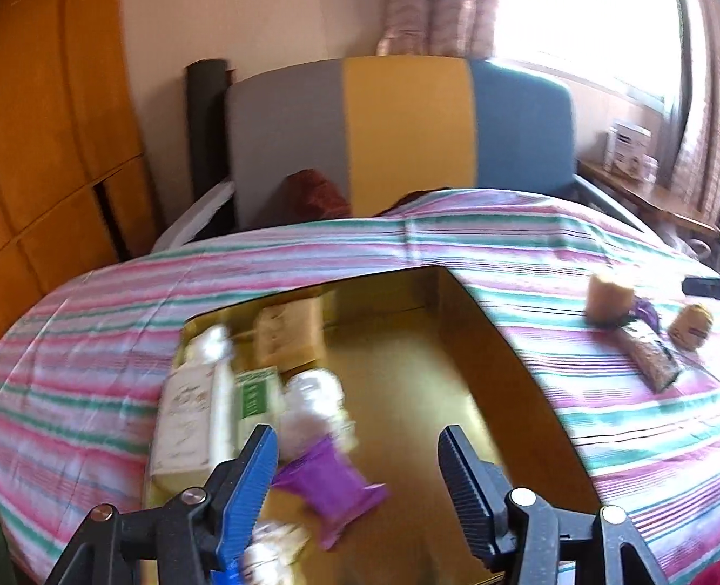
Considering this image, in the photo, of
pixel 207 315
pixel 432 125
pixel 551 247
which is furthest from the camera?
pixel 432 125

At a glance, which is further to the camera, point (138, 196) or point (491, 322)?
point (138, 196)

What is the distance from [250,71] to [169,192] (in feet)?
2.020

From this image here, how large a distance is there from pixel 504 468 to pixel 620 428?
0.430 ft

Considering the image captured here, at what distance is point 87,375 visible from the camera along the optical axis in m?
0.312

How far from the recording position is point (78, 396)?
11.16 inches

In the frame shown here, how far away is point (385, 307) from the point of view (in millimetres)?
341

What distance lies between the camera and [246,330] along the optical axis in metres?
0.321

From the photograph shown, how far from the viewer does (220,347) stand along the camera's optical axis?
0.926 ft

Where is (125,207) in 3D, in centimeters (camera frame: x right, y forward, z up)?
(-86.9, 99.6, 35.7)

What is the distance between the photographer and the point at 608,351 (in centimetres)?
29.1

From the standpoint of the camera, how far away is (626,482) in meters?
0.168

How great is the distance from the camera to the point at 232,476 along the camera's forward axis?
7.4cm

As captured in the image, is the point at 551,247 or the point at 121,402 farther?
the point at 551,247

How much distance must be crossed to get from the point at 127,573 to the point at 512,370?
10.16 inches

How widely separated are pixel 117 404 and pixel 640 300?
0.631 metres

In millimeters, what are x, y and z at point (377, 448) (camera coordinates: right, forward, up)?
(14, 227, -115)

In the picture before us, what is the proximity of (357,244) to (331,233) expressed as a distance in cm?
5.5

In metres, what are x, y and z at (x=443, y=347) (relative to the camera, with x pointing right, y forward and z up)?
(0.079, 0.305, -0.051)

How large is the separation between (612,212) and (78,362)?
121.9 cm

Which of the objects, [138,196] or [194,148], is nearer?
[194,148]

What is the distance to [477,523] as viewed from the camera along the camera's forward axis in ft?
0.204

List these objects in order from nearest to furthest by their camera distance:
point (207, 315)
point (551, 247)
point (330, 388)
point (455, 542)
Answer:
point (455, 542)
point (330, 388)
point (207, 315)
point (551, 247)
